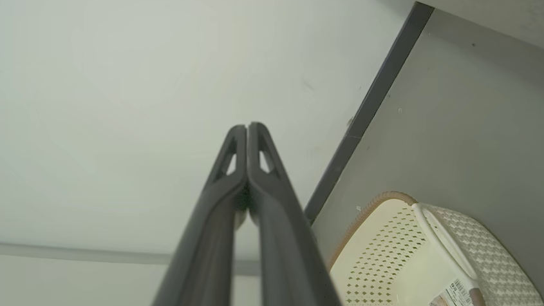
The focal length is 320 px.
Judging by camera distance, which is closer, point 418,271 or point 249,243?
point 418,271

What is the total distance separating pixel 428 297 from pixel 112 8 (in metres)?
0.698

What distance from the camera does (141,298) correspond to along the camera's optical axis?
77.9 centimetres

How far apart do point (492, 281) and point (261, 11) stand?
48.5 cm

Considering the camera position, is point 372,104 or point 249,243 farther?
point 249,243

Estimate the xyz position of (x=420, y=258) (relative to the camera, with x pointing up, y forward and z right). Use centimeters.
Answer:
(-17.4, 57.9, 24.7)

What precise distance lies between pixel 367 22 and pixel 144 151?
517 mm

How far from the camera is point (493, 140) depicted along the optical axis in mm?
504

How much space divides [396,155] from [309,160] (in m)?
0.195

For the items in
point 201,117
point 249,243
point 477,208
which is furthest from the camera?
point 249,243

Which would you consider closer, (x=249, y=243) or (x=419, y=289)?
(x=419, y=289)

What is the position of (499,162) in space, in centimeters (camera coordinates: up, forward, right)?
(-1.2, 49.1, 32.5)

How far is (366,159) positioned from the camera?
752 mm

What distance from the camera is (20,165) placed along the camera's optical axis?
60.6 cm

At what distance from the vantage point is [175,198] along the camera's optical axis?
77.2cm

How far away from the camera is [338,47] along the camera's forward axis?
2.022ft

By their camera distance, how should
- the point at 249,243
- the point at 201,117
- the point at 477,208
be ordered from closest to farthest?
the point at 477,208, the point at 201,117, the point at 249,243

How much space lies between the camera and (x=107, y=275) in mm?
782

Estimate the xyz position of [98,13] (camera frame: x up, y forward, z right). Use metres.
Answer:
(0.227, 0.470, -0.282)

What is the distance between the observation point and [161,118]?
24.59 inches

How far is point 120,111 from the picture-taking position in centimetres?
59.3

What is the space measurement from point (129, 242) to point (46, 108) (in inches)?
17.19

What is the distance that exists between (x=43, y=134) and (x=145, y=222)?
0.337 m
